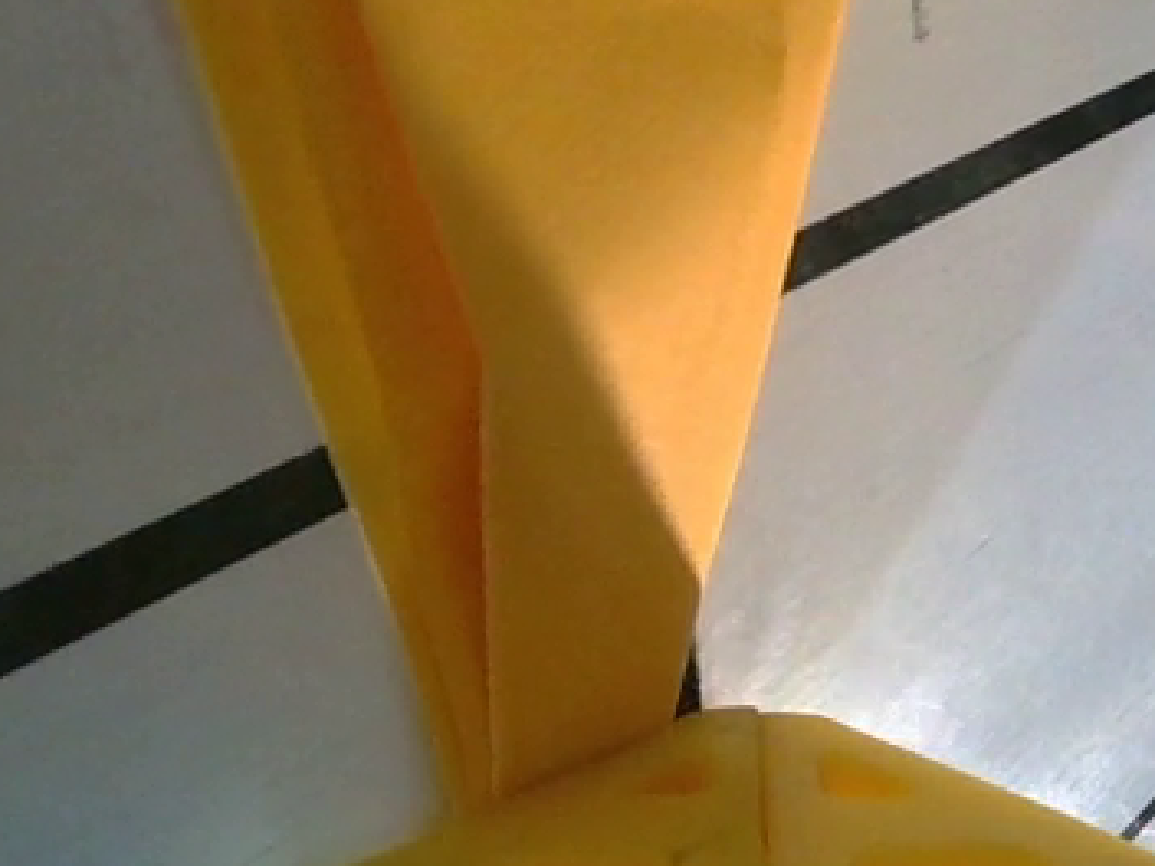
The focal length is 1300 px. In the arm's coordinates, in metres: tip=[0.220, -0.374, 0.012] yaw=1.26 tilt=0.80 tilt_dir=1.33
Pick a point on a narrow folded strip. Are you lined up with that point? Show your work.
Narrow folded strip: at (569, 103)
Spot straight below the gripper: (724, 764)
Offset right in the picture ≈ -0.011 m
Offset up in the picture ≈ 0.052 m
Picture right, in the arm's axes = (cos(yaw), sin(yaw)) = (cos(1.26), sin(1.26)) = (0.306, 0.952)
Picture up, in the arm's axes = (-sin(yaw), cos(yaw)) = (-0.952, 0.306)
Move = offset right * picture right + offset up * picture up = -0.011 * (0.306, 0.952) + 0.052 * (-0.952, 0.306) = (-0.053, 0.005) m
Target = tip + move = (0.220, -0.374) + (-0.053, 0.005) = (0.167, -0.369) m
Length of the move = sqrt((-0.053)^2 + 0.005^2) = 0.053 m
Lined up (within 0.02 m)? 0.053 >= 0.02, so no
